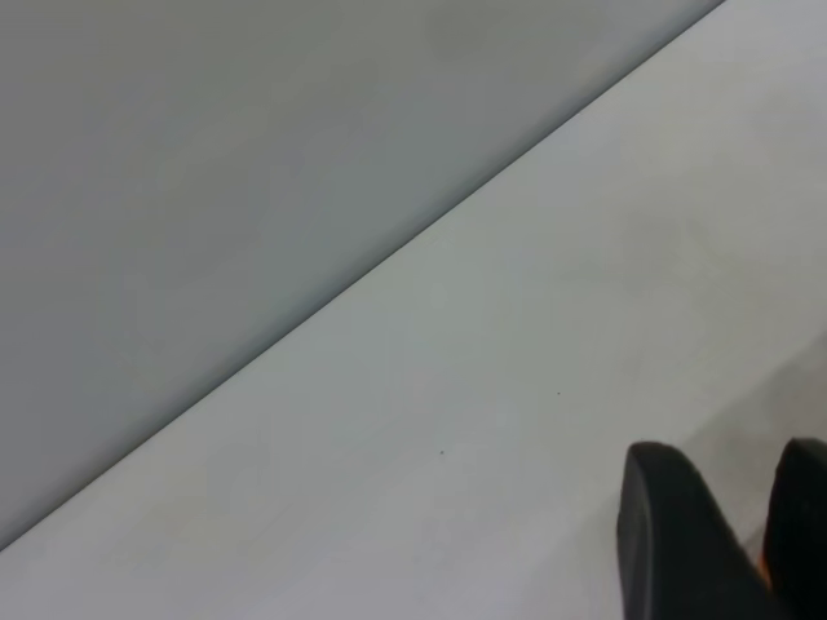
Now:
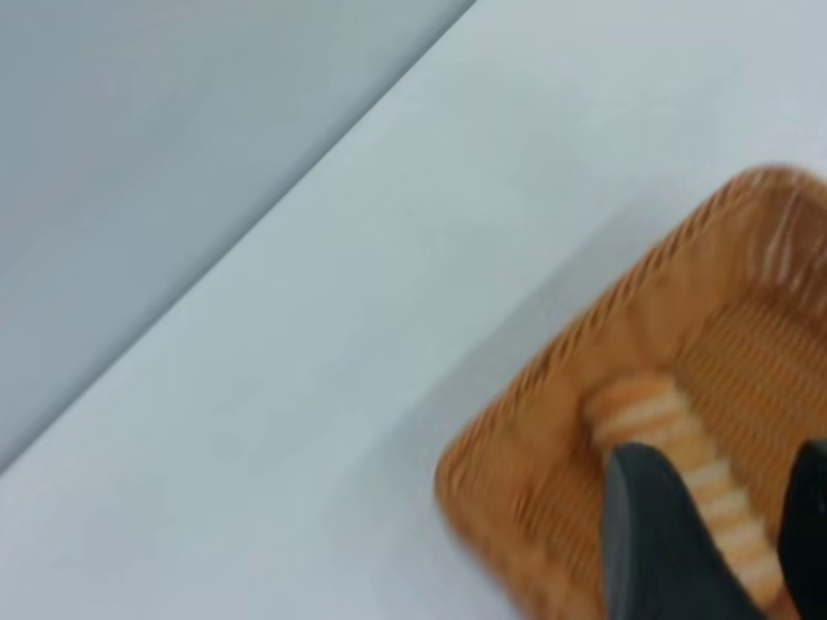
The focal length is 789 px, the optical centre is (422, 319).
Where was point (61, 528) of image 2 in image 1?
[164, 562]
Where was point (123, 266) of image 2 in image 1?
[291, 247]
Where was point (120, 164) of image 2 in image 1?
[326, 116]
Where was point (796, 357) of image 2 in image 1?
out of view
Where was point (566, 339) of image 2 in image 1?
out of view
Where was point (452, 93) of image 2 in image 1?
[698, 105]
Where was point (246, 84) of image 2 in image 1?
[478, 49]
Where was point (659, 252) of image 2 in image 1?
out of view
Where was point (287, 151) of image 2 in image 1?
[492, 146]
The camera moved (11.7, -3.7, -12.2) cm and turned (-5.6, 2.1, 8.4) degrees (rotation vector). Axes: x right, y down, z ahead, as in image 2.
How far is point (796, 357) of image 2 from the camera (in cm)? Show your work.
Match in image 1: out of view, so can't triangulate
Depth by eye ~ 49.2 cm
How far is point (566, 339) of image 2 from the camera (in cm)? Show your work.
Match in image 1: out of view, so can't triangulate
Depth by eye ~ 45.6 cm
